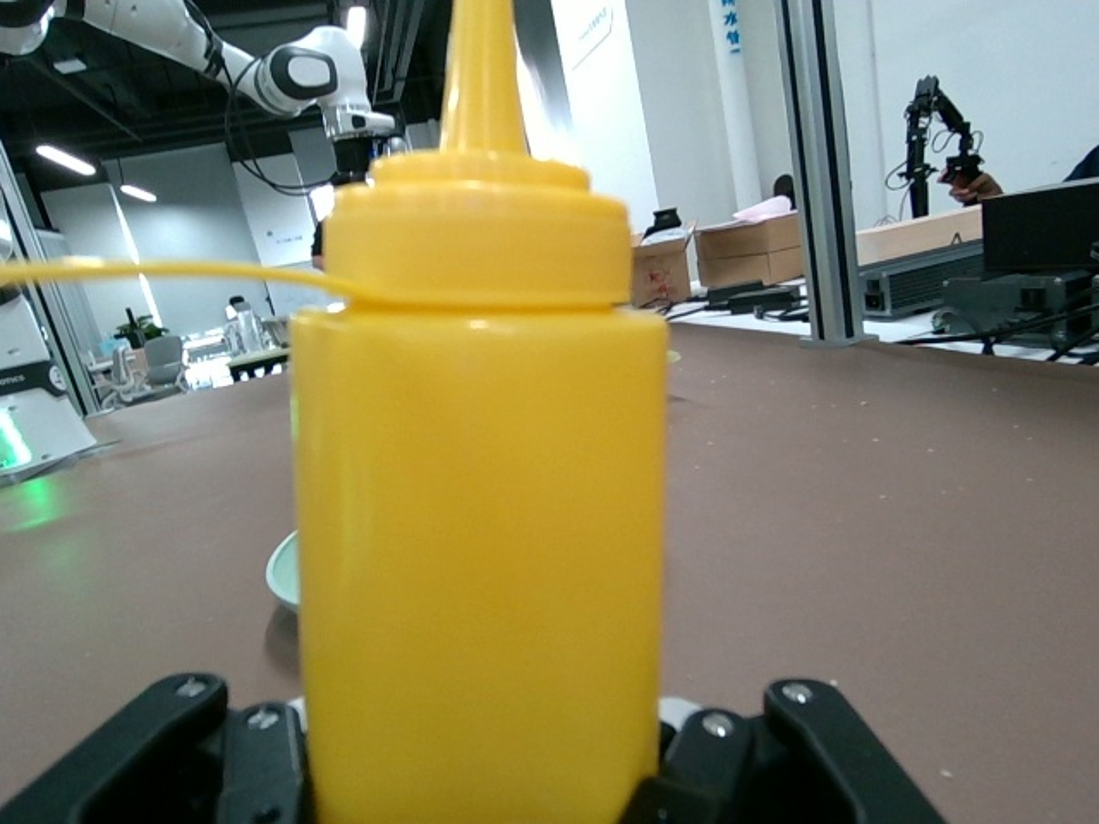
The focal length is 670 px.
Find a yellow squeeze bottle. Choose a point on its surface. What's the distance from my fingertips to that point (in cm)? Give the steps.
Where the fingertips would meet: at (510, 656), depth ≈ 16.4 cm
Yellow squeeze bottle: at (478, 402), depth ≈ 7.5 cm
Forward = object depth − fingertip depth = 7.5 − 16.4 = -8.9 cm
Right of the fingertips ≈ 0.2 cm
Down from the fingertips ≈ -6.1 cm
Total distance = √(forward² + right² + down²) = √((-8.9)² + 0.2² + (-6.1)²) = 10.8 cm
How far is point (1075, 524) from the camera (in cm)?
27.8
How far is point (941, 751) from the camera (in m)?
0.182
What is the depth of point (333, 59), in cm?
89.0
